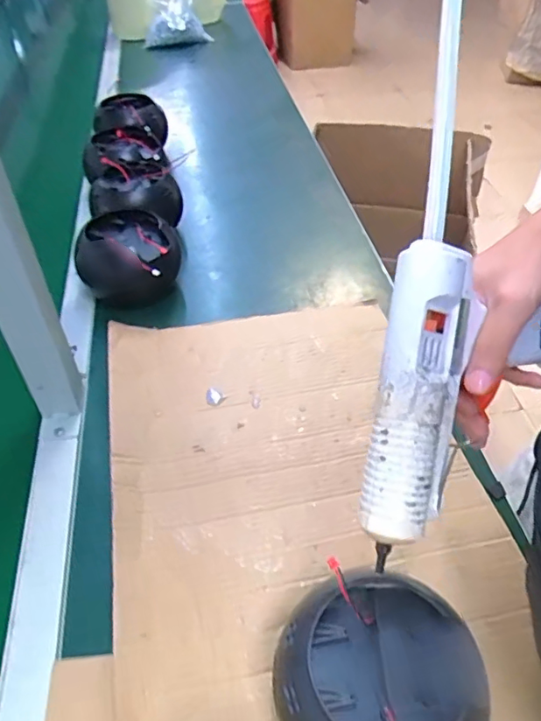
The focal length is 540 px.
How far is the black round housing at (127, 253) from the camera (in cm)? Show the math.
Edges: (74, 258), (182, 258)
Real size ≈ 14.1 cm
Size in the image = 182 − 74 = 108 px
Depth = focal length × real size ÷ size in the image = 540 × 14.1 ÷ 108 = 70.5 cm
